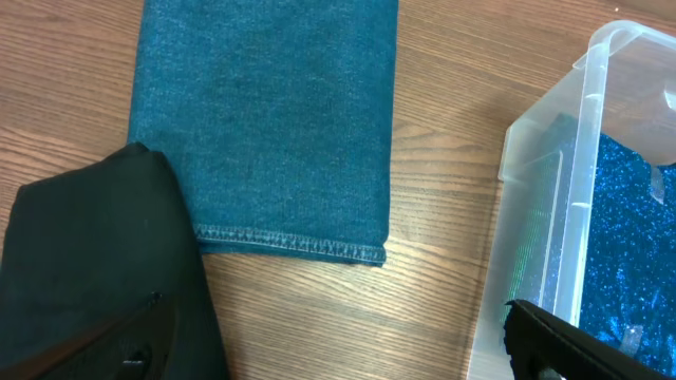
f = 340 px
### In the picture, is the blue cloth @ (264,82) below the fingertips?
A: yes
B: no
B

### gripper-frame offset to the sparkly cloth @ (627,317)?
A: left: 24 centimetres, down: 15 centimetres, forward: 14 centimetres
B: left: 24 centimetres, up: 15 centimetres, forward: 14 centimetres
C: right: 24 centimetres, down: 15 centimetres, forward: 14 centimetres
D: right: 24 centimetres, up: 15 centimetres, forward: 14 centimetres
C

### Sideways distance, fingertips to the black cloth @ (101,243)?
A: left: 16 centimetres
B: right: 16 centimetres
A

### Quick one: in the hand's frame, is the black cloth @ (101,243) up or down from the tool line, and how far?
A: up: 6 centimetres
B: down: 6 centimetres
B

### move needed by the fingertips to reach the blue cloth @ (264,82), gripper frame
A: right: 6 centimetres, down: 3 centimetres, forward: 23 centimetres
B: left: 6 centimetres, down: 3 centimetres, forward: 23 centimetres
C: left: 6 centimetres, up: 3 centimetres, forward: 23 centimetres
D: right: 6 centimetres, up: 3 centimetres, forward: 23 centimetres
C

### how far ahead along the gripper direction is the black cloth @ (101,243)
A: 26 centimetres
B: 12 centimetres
B

